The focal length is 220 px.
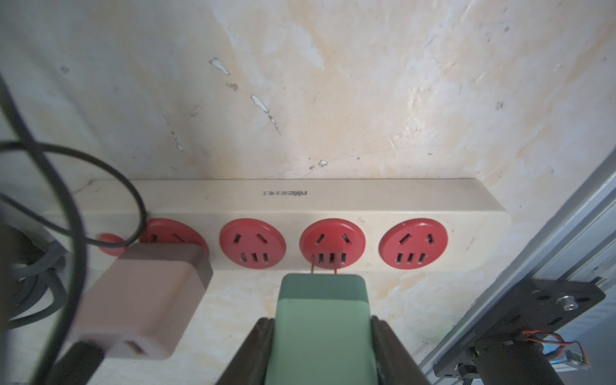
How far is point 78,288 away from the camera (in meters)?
0.070

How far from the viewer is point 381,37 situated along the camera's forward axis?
89 millimetres

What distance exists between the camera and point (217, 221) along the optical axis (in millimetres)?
109

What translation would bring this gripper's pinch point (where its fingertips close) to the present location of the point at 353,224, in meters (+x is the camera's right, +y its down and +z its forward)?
(0.020, -0.040, 0.013)

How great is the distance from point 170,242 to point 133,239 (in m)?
0.016

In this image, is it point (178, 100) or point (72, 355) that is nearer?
point (72, 355)

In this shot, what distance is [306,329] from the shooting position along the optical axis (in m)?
0.079

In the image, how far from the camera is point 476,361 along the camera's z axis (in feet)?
0.765

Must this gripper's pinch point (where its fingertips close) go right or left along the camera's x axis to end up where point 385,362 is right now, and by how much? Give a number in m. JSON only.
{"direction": "right", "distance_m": 0.022}

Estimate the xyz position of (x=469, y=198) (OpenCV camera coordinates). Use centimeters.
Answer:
(8.1, -0.2, 11.2)

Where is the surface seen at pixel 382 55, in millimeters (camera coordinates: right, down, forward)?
(29, -59, 92)

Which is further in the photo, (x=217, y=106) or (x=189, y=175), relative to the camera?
(x=189, y=175)

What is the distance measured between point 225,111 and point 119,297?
8.8 centimetres

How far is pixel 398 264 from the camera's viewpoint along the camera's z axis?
120 millimetres

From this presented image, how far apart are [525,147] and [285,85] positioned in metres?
0.130

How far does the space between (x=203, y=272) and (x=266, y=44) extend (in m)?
0.106

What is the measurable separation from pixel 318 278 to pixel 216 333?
222mm

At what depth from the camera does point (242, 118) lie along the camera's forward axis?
0.108 metres

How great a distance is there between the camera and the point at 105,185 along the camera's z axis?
0.402 ft

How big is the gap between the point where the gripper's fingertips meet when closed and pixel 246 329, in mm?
184

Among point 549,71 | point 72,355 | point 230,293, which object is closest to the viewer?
point 72,355

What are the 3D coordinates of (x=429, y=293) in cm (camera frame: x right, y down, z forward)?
(10.6, 7.8, 19.8)

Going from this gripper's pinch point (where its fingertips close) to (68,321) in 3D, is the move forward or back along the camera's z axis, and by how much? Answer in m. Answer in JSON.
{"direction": "back", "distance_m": 0.025}

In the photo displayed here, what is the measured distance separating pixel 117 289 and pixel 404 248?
0.434ft

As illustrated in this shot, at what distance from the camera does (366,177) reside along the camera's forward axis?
0.128 metres

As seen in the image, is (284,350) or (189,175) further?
(189,175)

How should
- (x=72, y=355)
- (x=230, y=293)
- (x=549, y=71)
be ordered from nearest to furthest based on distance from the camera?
(x=72, y=355) < (x=549, y=71) < (x=230, y=293)
